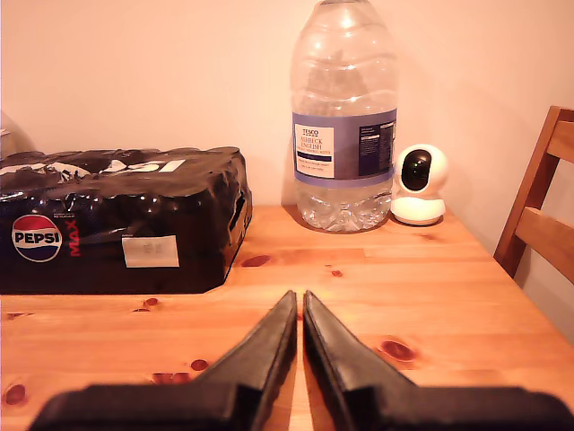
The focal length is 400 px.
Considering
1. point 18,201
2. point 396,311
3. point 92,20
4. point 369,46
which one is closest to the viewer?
point 396,311

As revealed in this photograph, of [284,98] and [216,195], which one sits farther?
[284,98]

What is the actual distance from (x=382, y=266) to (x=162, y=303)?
26.8 cm

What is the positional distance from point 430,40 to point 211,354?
55.4cm

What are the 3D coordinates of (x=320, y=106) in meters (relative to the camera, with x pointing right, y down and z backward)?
(0.037, -0.151, -0.550)

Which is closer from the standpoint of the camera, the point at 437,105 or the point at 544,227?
the point at 544,227

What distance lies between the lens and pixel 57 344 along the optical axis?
1.306ft

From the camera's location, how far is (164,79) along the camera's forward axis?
0.669m

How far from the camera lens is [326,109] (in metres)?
0.546

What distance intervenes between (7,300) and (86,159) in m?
0.234

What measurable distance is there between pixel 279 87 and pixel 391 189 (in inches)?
9.73

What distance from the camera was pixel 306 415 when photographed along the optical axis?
30.7 cm

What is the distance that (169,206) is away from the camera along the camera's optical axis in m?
0.438

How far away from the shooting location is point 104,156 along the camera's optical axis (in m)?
0.621

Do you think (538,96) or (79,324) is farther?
(538,96)

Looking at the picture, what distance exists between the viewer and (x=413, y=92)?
26.02 inches

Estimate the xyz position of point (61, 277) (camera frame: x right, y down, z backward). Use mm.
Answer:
(-268, 69, -473)

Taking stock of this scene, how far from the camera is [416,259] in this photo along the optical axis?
0.529m

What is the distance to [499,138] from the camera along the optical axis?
2.252 ft

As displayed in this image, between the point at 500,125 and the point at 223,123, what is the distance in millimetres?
462

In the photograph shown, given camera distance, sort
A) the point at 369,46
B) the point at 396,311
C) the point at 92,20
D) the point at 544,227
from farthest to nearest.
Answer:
the point at 92,20 > the point at 544,227 > the point at 369,46 > the point at 396,311

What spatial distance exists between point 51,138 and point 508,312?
749 mm

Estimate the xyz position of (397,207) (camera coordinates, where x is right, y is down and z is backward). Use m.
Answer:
(0.163, -0.015, -0.631)
